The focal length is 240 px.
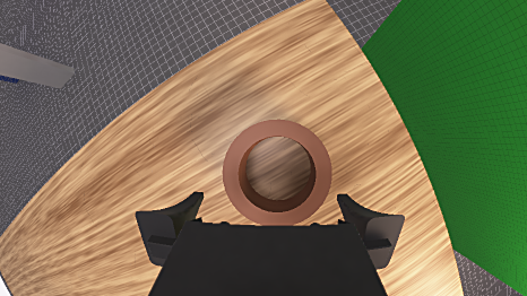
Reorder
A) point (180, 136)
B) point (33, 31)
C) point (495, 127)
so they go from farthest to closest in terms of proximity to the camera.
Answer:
point (33, 31)
point (495, 127)
point (180, 136)

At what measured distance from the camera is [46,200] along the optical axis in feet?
1.050

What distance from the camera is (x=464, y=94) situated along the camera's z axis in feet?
1.434

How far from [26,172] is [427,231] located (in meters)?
2.567

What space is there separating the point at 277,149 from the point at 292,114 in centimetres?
4.4

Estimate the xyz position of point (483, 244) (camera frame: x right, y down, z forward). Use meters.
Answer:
(0.806, 0.381, 0.567)

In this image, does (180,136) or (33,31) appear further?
(33,31)

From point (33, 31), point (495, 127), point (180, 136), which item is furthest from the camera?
point (33, 31)

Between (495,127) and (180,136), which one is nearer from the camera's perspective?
(180,136)

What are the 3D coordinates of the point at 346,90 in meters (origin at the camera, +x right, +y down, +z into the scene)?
(0.099, -0.067, 0.267)

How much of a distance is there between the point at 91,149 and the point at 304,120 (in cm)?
31.4

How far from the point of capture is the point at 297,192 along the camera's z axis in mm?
278

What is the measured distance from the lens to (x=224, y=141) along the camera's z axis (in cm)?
28.3

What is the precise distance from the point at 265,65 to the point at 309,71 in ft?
0.172

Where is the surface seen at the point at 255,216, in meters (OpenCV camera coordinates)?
(-0.009, 0.069, 0.234)

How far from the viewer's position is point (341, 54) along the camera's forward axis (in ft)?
0.872

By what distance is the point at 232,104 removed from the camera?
0.280m

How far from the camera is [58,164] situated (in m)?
1.311

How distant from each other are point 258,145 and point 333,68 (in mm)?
129

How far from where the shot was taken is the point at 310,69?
270 mm

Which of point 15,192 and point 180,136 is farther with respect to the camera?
point 15,192

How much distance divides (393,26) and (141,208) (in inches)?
29.86

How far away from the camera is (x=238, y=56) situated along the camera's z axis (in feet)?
0.909
